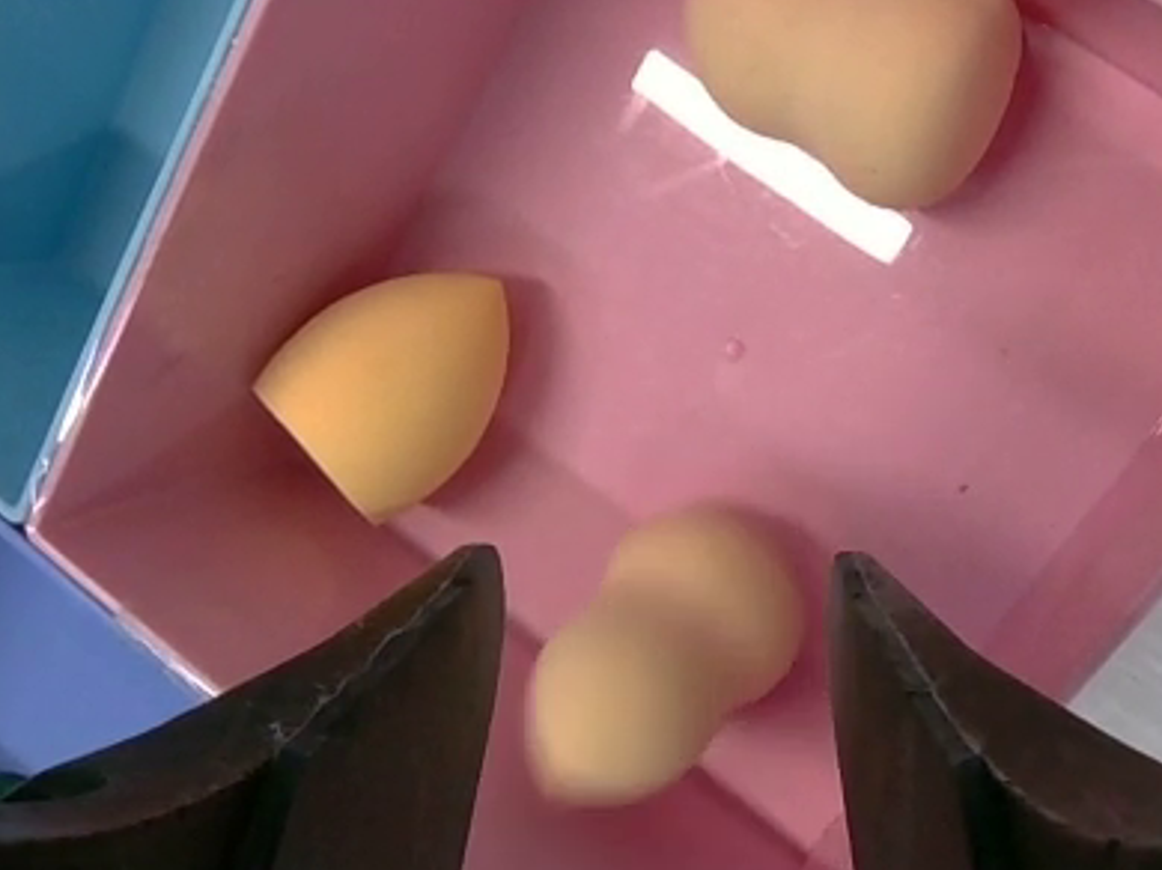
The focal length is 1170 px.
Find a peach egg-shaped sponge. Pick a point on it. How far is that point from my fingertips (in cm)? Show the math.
Where the fingertips would meet: at (659, 577), depth: about 14.9 cm
Peach egg-shaped sponge: at (385, 388), depth: about 21.3 cm
Ahead = object depth - fingertip depth = 21.3 - 14.9 = 6.4 cm
Right of the fingertips: about -5.2 cm
Down from the fingertips: about -2.6 cm
Total distance = sqrt(ahead^2 + right^2 + down^2) = sqrt(6.4^2 + (-5.2)^2 + (-2.6)^2) = 8.6 cm
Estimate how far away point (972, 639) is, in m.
0.220
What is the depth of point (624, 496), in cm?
23.7
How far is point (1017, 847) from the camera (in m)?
0.062
